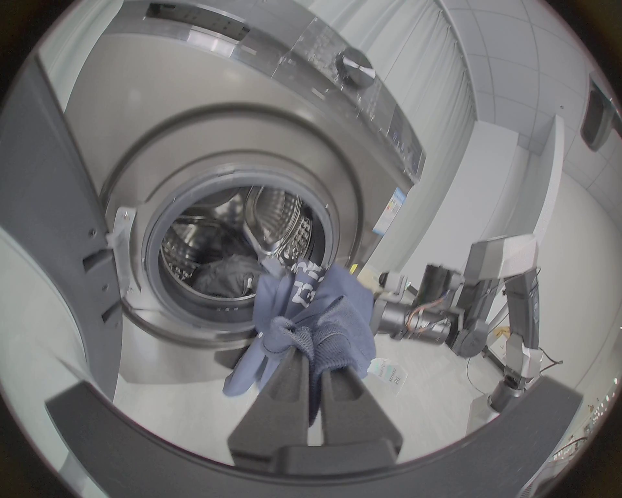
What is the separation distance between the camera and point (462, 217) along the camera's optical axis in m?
1.74

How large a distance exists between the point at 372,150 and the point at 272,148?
0.16 metres

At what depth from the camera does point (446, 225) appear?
1901mm

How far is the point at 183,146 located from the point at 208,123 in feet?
0.11

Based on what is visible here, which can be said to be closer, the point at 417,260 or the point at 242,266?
the point at 242,266

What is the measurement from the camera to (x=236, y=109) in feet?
0.43

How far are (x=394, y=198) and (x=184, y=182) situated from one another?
0.38 m

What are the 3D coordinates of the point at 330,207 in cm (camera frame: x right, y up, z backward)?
(3.3, 6.8, -27.2)

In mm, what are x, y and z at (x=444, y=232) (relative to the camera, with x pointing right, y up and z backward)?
(1833, 217, -1925)

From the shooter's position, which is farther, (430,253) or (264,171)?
(430,253)

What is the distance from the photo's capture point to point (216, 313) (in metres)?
0.31

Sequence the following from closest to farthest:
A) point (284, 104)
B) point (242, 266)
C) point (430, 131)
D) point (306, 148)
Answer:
point (284, 104) < point (306, 148) < point (242, 266) < point (430, 131)

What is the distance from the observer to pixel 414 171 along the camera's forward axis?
1.033 ft

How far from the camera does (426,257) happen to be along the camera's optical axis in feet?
6.88

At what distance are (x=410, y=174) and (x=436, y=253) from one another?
2.29 m

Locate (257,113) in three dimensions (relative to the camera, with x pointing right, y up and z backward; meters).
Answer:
(-0.057, 0.144, -0.145)

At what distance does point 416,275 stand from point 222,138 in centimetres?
267.2

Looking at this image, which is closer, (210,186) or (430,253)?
(210,186)

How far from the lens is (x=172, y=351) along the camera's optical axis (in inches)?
9.97

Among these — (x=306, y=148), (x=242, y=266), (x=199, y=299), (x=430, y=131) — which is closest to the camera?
(x=306, y=148)

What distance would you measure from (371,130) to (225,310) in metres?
0.44

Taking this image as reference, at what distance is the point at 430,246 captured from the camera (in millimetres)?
2057

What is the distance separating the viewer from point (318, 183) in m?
0.24
